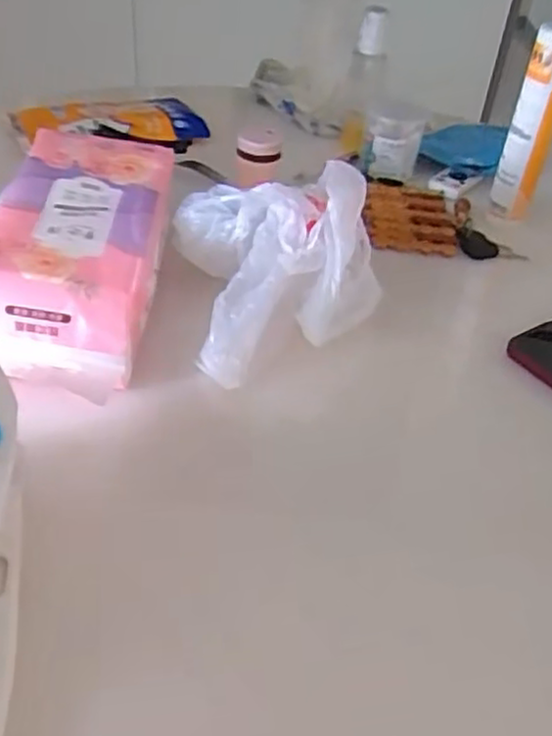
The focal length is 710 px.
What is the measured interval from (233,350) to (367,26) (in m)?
0.508

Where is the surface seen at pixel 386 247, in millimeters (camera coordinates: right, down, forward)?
(121, -132, 786)

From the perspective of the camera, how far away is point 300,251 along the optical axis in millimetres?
605

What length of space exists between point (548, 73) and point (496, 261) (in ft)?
0.634

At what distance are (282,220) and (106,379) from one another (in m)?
0.196

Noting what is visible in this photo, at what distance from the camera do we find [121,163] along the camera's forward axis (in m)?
0.673

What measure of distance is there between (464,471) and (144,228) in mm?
339

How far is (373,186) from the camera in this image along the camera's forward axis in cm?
87.5

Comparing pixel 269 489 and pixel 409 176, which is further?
pixel 409 176

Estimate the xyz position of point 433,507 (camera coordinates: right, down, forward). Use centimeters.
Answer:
(13.6, 12.0, 60.7)

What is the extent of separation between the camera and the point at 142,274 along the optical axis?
0.564 meters

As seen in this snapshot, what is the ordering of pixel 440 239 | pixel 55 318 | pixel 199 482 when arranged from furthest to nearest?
pixel 440 239, pixel 199 482, pixel 55 318

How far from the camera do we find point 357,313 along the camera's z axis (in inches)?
25.84

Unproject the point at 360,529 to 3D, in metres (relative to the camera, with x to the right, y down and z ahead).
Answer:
(0.074, 0.141, 0.612)

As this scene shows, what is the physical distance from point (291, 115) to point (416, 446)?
0.595m

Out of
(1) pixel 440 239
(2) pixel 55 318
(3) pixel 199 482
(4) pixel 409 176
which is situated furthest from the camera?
(4) pixel 409 176

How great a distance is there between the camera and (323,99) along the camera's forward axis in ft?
3.222

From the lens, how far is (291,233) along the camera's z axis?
605 mm

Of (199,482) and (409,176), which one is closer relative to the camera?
(199,482)

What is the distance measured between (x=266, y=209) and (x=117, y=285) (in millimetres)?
140

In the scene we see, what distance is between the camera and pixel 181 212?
62.6cm

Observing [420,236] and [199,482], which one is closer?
[199,482]

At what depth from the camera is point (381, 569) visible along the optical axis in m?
0.600
